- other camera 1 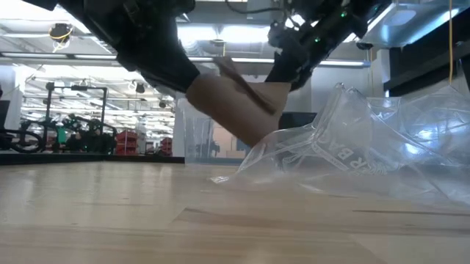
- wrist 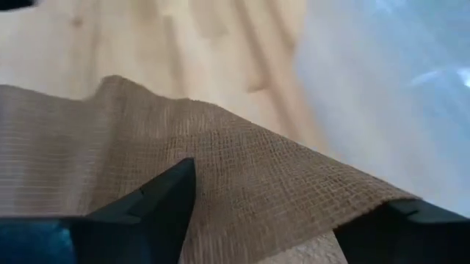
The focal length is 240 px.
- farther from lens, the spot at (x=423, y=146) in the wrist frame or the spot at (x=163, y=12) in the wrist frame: The spot at (x=163, y=12) in the wrist frame
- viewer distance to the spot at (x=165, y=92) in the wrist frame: 29.2 cm
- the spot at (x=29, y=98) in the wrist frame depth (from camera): 26.9 cm
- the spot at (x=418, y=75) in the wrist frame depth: 32.4 cm
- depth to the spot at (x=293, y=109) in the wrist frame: 29.0 cm
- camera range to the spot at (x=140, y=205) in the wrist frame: 6.3 cm
